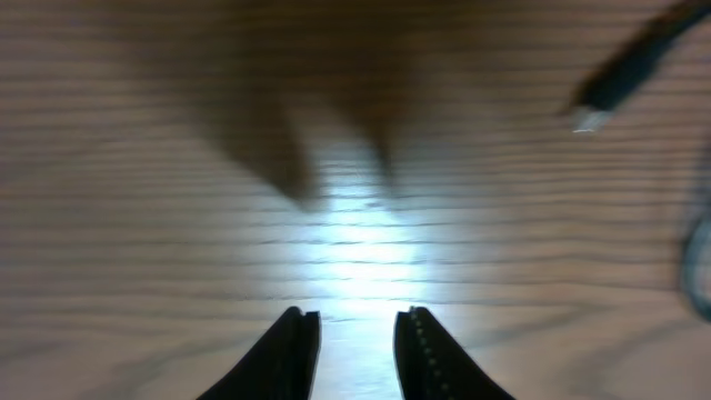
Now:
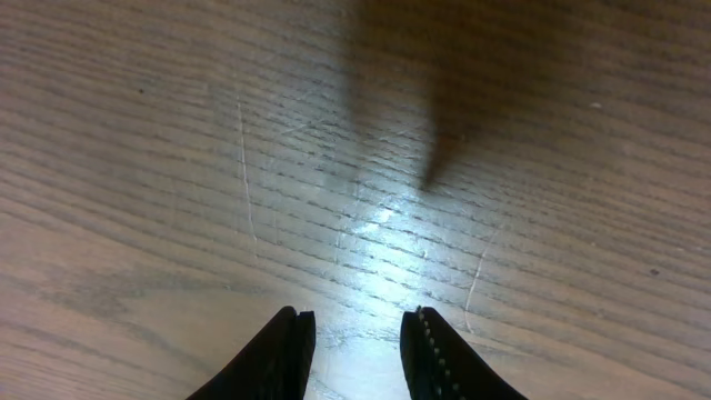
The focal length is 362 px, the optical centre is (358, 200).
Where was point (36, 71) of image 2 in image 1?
out of view
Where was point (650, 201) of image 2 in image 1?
[313, 141]
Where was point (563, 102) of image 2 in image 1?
[174, 77]
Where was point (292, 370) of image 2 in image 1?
on the gripper
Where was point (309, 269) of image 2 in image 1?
[72, 310]
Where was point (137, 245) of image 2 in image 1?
out of view
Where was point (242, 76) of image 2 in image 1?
out of view
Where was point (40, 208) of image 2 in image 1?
out of view
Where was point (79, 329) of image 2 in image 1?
out of view
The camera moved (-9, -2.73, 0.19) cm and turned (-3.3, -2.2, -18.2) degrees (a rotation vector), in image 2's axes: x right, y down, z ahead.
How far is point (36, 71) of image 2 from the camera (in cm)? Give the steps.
In image 1: out of view, so can't triangulate
Estimated depth ≈ 11.5 cm
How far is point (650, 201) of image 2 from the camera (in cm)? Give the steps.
In image 1: (313, 141)
Lens distortion: small
Corrected for the turn = (313, 141) rotated by (3.3, 2.2, 18.2) degrees = (351, 111)
Parallax in x = 351 - 650 = -299 px
Pixels from centre = 351 - 358 = -7 px
Depth = (focal length × move right - pixels from centre × move ahead) / parallax = (362 × (-9) - (-7) × 0.19) / (-299) = (-3258 - (-1.33)) / (-299) = -3256.67 / (-299) = 10.9 cm
